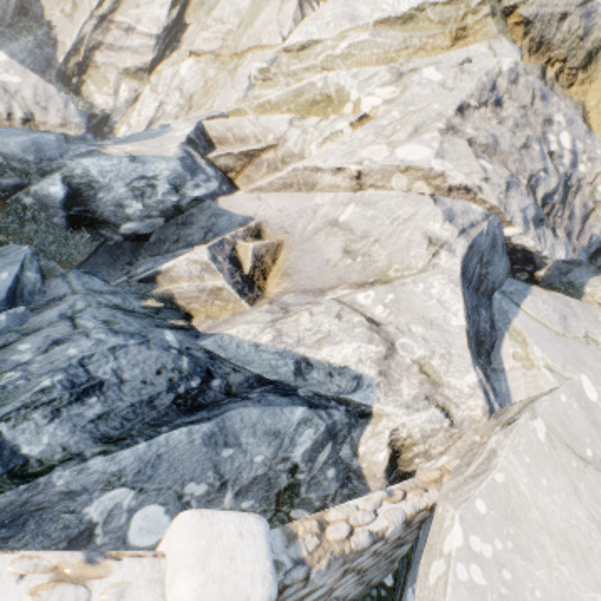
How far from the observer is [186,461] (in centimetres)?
612

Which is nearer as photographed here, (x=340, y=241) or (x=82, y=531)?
(x=82, y=531)

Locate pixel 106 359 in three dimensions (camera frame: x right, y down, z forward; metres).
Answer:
(-2.26, 0.72, 6.87)

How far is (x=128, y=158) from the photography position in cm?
1209

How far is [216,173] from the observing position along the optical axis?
44.4 feet

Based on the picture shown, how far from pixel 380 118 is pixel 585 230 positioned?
7.19 metres

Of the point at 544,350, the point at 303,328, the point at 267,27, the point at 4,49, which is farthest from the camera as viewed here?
the point at 4,49

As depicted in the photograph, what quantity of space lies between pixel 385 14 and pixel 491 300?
13381 mm

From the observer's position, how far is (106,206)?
12330mm

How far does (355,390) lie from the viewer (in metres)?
7.13

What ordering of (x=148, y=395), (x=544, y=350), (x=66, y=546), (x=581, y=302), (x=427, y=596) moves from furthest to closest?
(x=581, y=302)
(x=544, y=350)
(x=148, y=395)
(x=66, y=546)
(x=427, y=596)

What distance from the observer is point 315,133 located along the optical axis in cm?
1260

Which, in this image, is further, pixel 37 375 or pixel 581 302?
pixel 581 302

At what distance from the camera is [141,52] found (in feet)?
92.6

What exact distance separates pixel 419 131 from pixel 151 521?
9222 millimetres

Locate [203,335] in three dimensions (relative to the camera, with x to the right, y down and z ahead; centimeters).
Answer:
(-141, 55, 850)

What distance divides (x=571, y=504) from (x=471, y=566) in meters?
1.37

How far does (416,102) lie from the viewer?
1243 cm

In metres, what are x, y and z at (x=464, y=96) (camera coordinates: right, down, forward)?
(3.85, -4.74, 12.20)

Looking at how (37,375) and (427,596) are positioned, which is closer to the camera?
(427,596)

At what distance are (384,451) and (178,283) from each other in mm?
4893

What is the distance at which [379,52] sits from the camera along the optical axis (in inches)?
767

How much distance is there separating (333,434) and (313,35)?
17667 mm
